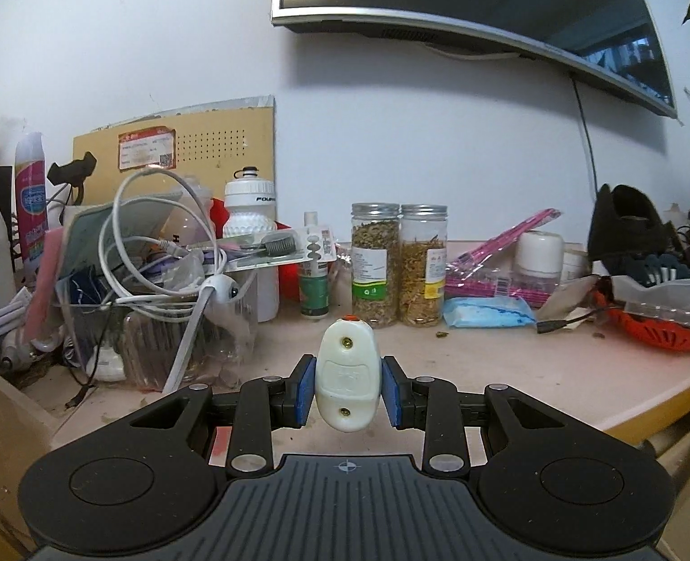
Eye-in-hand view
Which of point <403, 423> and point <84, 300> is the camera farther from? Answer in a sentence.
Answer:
In this photo, of point <403, 423> and point <84, 300>, the more distant one is point <84, 300>.
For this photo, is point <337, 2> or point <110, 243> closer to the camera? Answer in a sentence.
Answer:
Point <337, 2> and point <110, 243> differ in depth, and the closer of them is point <110, 243>.
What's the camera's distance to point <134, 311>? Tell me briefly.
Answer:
The camera sees point <134, 311> at a depth of 9.1 in.
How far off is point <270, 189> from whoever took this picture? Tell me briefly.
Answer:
Measured from the camera, point <270, 189> is 15.8 in away.
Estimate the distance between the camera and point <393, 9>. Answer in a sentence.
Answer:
The distance between the camera and point <393, 9> comes out to 14.8 in.
